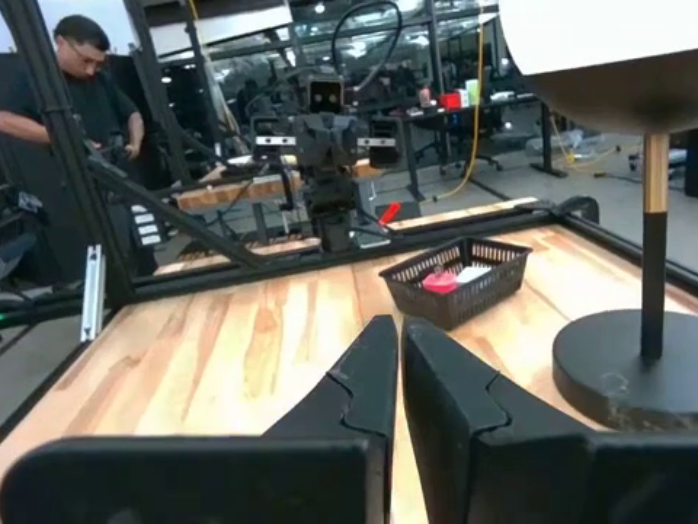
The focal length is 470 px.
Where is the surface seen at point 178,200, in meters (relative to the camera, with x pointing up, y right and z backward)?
(0.227, -0.627, -1.753)

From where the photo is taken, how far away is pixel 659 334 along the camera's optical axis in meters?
0.364

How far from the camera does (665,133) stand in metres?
0.292

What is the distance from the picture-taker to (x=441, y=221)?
84.1 cm

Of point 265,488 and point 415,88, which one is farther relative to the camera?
point 415,88

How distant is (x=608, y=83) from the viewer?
0.881 ft

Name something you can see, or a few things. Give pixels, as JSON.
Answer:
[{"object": "person", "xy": [80, 88]}]

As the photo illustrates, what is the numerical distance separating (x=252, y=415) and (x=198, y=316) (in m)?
0.273

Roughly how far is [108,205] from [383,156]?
42.8cm

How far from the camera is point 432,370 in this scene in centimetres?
7.9

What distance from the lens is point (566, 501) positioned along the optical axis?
41mm

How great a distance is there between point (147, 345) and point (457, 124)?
456.1cm

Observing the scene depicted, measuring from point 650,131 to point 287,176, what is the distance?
4.925 ft

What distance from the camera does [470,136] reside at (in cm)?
476.1

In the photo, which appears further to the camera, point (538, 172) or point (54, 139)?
point (538, 172)

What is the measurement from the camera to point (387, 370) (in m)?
0.078

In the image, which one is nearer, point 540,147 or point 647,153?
point 647,153

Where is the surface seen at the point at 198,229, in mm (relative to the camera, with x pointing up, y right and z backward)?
(50, -231, -735)
